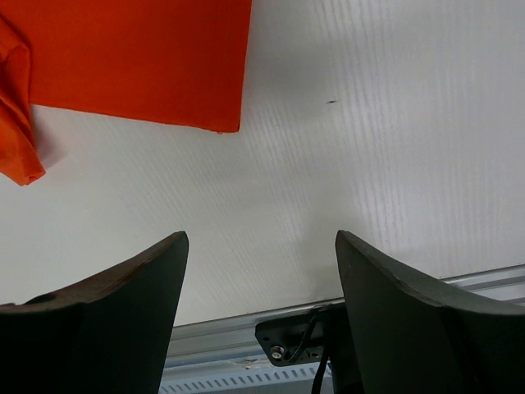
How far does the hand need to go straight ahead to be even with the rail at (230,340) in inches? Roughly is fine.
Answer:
1 inch
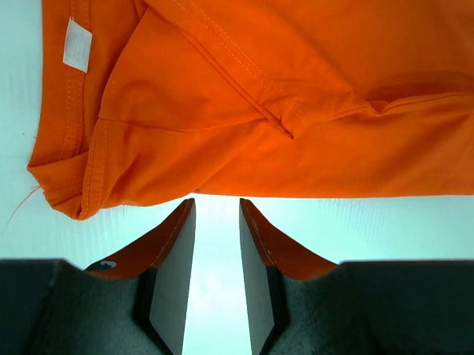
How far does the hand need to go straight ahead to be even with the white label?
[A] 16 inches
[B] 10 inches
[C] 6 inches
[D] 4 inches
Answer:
D
